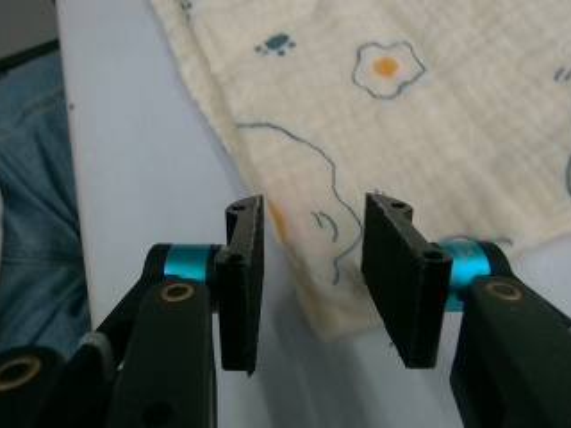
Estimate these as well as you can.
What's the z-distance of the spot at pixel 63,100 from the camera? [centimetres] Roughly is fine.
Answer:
30 centimeters
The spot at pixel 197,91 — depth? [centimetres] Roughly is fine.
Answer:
16 centimeters
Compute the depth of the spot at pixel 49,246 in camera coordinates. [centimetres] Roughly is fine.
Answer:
26 centimeters
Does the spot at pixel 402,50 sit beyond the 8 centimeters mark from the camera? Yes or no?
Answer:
Yes
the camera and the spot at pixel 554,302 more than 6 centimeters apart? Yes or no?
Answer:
Yes
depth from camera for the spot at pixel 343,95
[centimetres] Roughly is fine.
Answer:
15 centimeters
